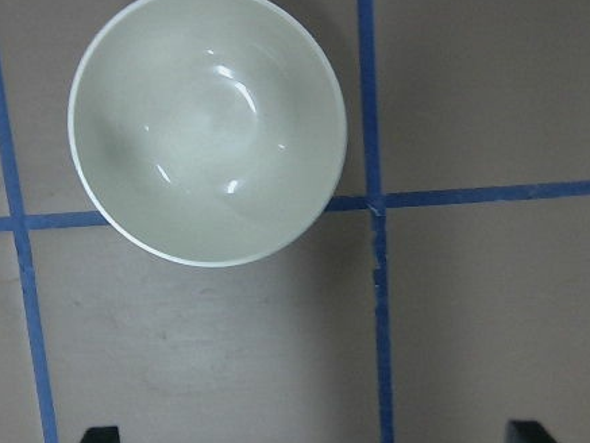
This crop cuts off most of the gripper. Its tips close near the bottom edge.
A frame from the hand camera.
Question: Operator check: the bowl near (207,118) left or right of TCP?
Answer: Left

Question: How far in front of the tool tip does the bowl sit along the gripper's pointing direction, ignoring sideways offset?
Answer: 0.256 m

